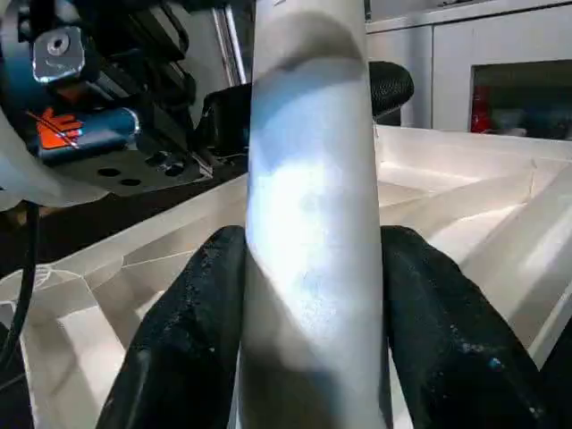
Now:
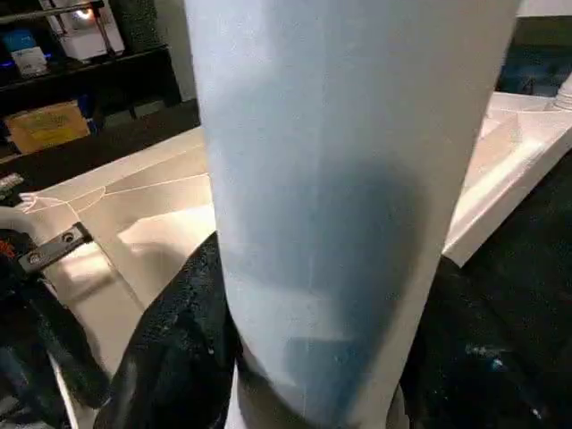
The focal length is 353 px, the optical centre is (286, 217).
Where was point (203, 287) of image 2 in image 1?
on the gripper
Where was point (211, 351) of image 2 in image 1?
on the gripper
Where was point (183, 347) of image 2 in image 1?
on the gripper
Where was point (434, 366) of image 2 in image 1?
on the gripper
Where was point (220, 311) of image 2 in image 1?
on the gripper
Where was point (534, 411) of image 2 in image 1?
on the gripper
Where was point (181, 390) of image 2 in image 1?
on the gripper
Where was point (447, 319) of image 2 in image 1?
on the gripper
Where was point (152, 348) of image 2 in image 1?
on the gripper
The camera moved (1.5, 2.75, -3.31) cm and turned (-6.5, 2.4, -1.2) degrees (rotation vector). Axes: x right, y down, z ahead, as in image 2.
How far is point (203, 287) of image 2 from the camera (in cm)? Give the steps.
Same point in image 1: it moves with the camera, so can't triangulate
Depth by eye ≈ 7.2 cm
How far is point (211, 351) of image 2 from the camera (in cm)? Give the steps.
Same point in image 1: it moves with the camera, so can't triangulate
Depth by eye ≈ 6.6 cm
